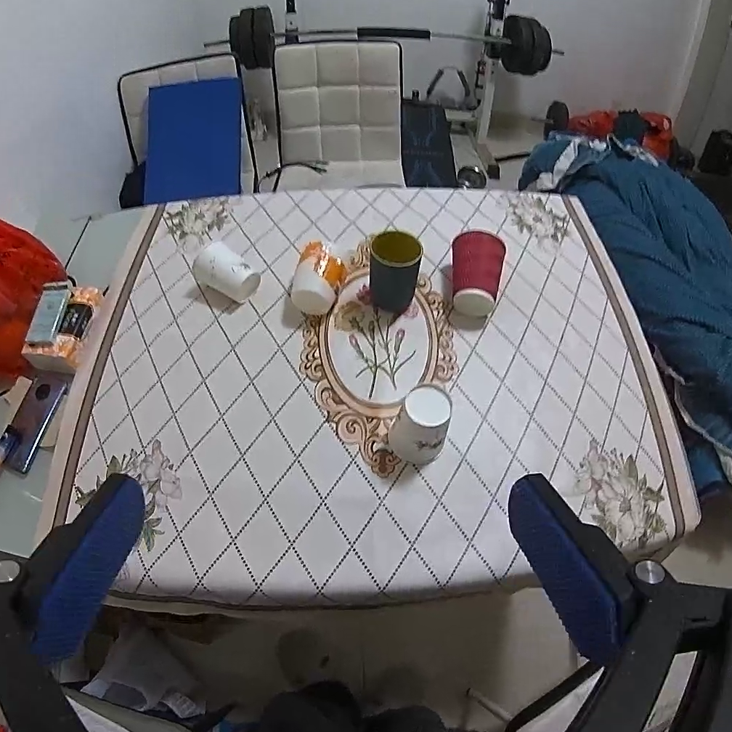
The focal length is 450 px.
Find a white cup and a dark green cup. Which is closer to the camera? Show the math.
White cup: at (225, 272), depth ≈ 64.2 cm
Dark green cup: at (396, 271), depth ≈ 57.6 cm
Depths: 57.6 < 64.2
Closer: dark green cup
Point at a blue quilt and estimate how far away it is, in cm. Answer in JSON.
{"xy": [706, 303], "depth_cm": 101.1}
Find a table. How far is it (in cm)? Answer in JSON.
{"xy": [249, 507], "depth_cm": 49.8}
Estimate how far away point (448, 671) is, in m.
0.895
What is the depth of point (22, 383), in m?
0.604
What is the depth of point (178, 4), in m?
1.462
